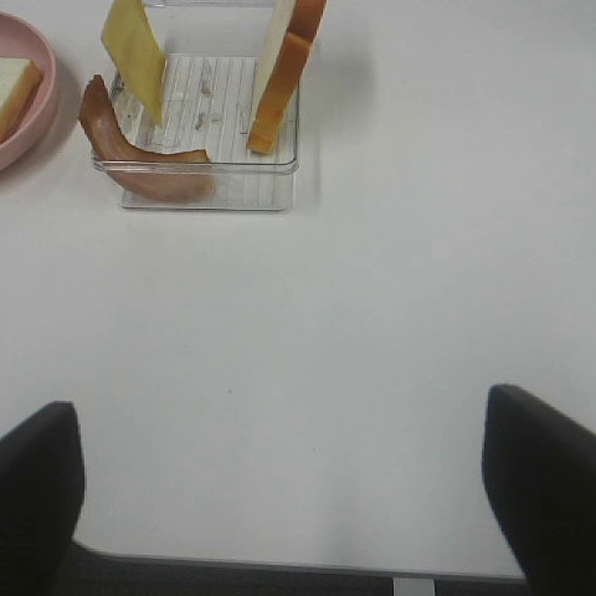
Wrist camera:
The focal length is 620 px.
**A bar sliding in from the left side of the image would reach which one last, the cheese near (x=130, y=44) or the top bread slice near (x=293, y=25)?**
the top bread slice

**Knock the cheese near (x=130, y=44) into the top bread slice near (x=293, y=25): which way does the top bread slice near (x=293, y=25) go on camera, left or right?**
right

